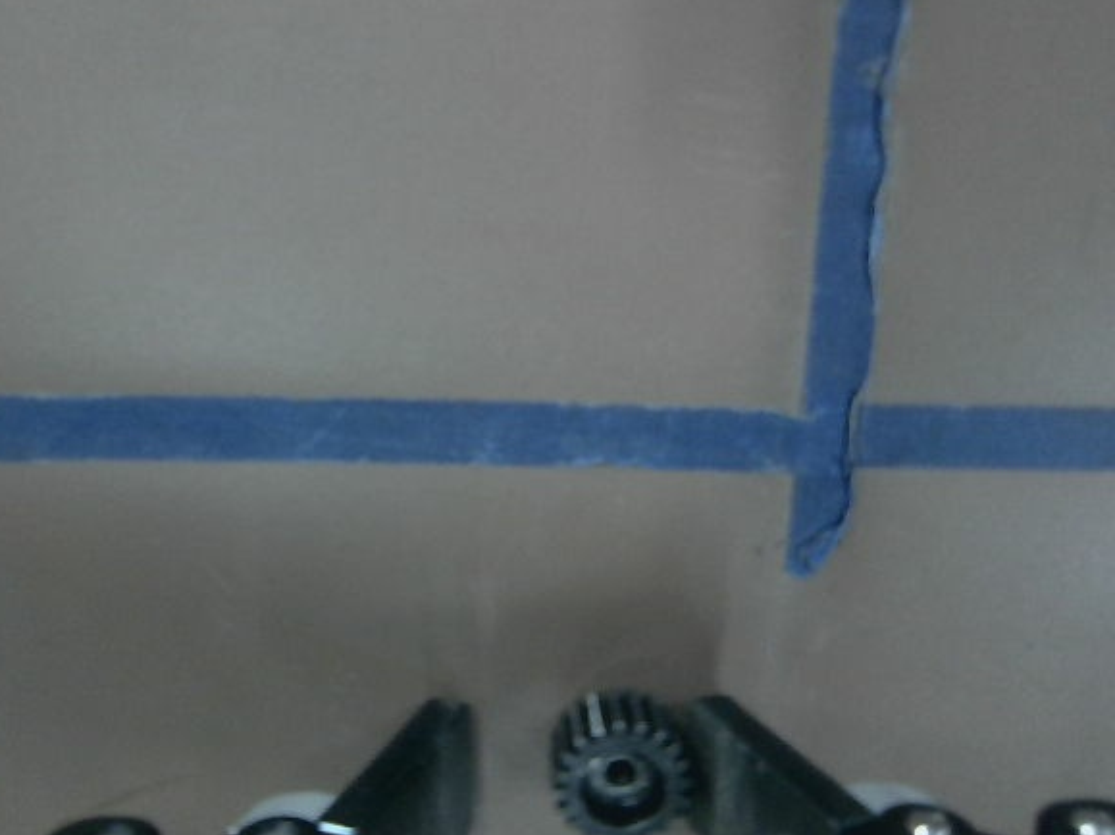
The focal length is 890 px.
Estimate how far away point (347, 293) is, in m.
0.13
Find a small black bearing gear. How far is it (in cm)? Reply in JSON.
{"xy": [621, 764], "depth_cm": 14.1}
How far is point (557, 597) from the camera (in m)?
0.14
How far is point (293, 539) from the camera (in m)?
0.14
